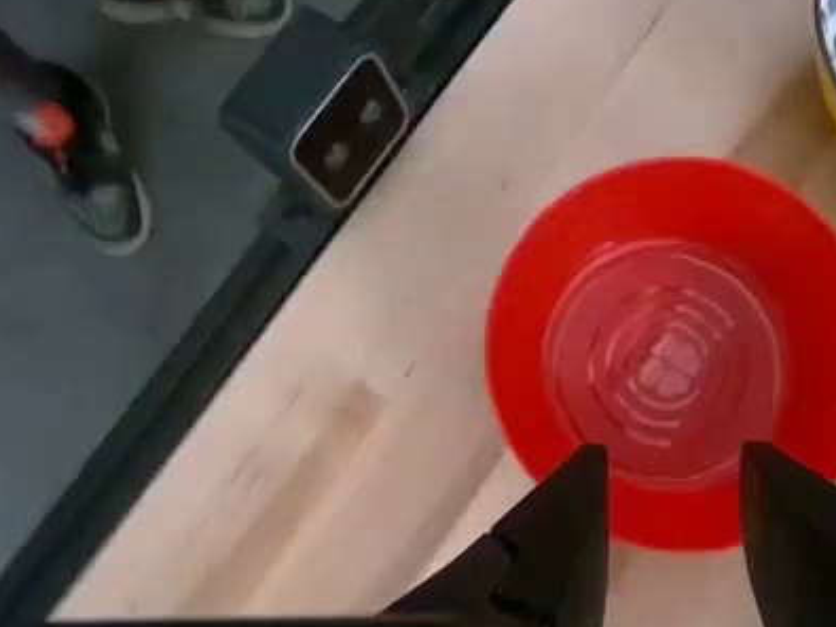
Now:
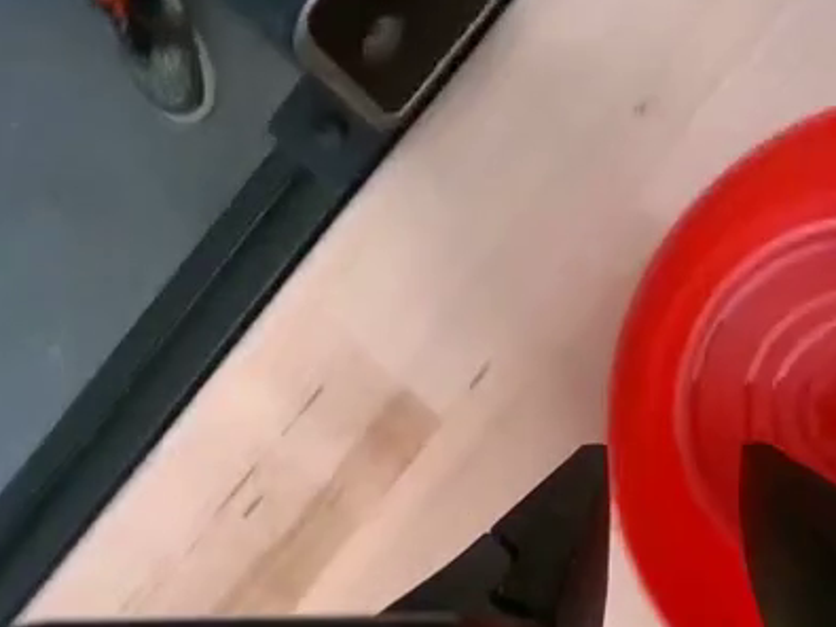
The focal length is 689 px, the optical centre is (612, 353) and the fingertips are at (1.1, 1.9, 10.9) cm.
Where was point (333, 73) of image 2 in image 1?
[307, 179]
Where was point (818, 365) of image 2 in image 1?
[635, 337]
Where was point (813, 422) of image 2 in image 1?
[630, 371]
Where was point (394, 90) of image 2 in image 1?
[343, 187]
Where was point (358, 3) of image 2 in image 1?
[321, 136]
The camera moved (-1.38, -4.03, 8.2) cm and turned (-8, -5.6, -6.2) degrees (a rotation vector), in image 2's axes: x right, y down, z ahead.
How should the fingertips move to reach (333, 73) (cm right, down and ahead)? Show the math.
Same point in image 1: (307, 179)
Lens distortion: small
Without the rotation = (307, 179) rotated by (8, 5.6, 6.2) degrees = (397, 52)
Shift in x = 397 - 333 = 64 px
Pixels from centre = 397 - 612 = -215 px
Depth = (focal length · move right - pixels from centre · move ahead) / shift = (689 · (-1.38) - (-215) · 8.2) / 64 = (-950.82 - (-1763)) / 64 = 812.18 / 64 = 12.7 cm
Right of the camera = (x - centre x) · depth / focal length = (333 - 612) · 12.7 / 689 = -5.1 cm
Down from the camera = (y - centre y) · depth / focal length = (73 - 353) · 12.7 / 689 = -5.2 cm
Offset = (right, down, depth) - fingertips = (-5.1, -5.2, 12.7) - (1.1, 1.9, 10.9) = (-6.2, -7.1, 1.8) cm
Is that point where the fingertips would close? no
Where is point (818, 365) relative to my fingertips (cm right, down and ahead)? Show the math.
Same point in image 1: (635, 337)
Lens distortion: small
Without the rotation = (635, 337) rotated by (8, 5.6, 6.2) degrees = (710, 246)
Shift in y = 246 - 365 = -119 px
Pixels from centre = 246 - 353 = -107 px
Depth = (focal length · move down - pixels from centre · move ahead) / shift = (689 · (-4.03) - (-107) · 8.2) / (-119) = (-2776.67 - (-877.4)) / (-119) = -1899.27 / (-119) = 16.0 cm
Right of the camera = (x - centre x) · depth / focal length = (818 - 612) · 16.0 / 689 = 4.8 cm
Down from the camera = (y - centre y) · depth / focal length = (365 - 353) · 16.0 / 689 = 0.3 cm
Offset = (right, down, depth) - fingertips = (4.8, 0.3, 16.0) - (1.1, 1.9, 10.9) = (3.7, -1.6, 5.1) cm
Is that point where the fingertips would close? no
